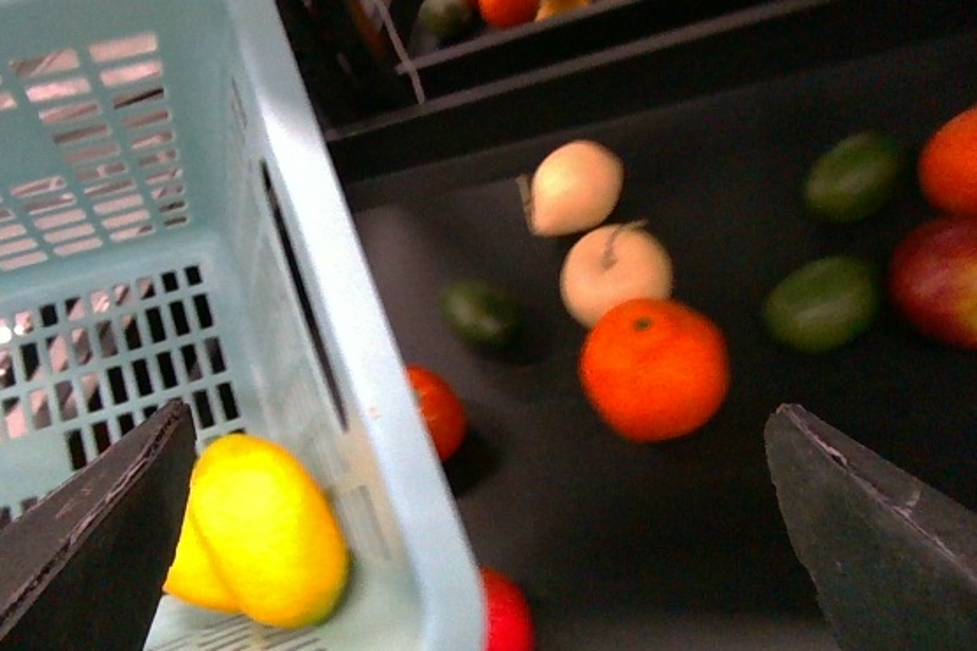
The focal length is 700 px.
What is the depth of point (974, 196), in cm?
46.3
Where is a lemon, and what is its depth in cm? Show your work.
Position in the image: (254, 528)
Opposite edges: (247, 617), (288, 453)
Apparent size = sqrt((288 - 247)^2 + (617 - 453)^2) = 169 px
Actual size ≈ 6.7 cm
Depth = focal length * actual size / apparent size = 700 * 6.7 / 169 = 27.8 cm
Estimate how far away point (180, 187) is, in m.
0.363
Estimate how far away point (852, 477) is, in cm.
8.1
